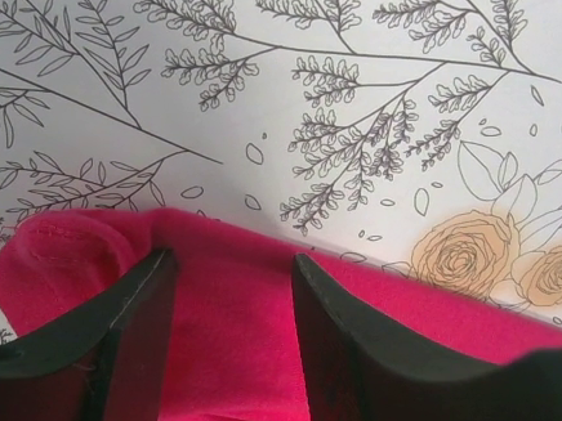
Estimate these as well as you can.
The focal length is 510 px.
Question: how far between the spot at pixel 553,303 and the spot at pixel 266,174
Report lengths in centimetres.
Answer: 12.5 centimetres

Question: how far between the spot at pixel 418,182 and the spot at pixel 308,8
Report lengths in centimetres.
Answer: 6.3 centimetres

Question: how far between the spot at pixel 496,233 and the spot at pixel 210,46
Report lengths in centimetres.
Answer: 11.3 centimetres

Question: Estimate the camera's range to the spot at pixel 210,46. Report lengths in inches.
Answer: 4.9 inches

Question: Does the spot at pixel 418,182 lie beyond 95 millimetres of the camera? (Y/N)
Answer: Y

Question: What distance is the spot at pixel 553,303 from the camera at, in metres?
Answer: 0.196 metres

